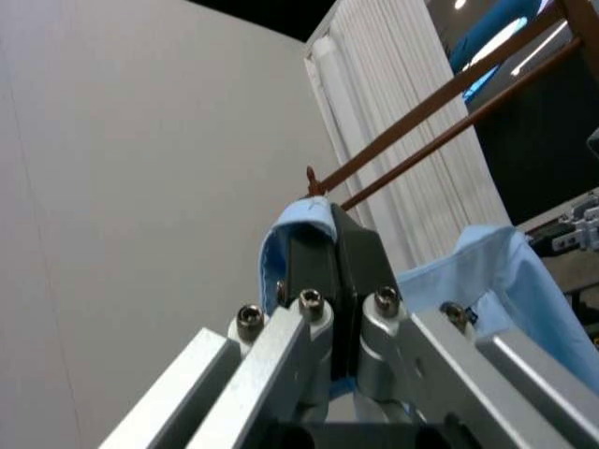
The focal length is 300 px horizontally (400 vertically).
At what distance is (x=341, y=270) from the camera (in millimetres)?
110

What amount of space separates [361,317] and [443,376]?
33 mm

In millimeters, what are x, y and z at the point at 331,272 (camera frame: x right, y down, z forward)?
(12, 12, 106)

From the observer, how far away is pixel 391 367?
9.0 cm

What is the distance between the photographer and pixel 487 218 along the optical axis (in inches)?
43.46

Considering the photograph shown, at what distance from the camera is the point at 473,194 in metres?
1.122

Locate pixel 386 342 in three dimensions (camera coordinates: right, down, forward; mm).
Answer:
(26, 26, 89)

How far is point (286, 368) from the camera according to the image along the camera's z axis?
7.3 centimetres

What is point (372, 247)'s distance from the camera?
117mm

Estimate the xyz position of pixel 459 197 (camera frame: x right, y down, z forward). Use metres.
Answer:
(0.622, -0.081, 1.152)

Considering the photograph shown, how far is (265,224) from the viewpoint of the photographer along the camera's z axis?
1.047 metres

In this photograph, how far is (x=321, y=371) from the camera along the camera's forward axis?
9.3cm

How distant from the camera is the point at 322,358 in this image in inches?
3.66
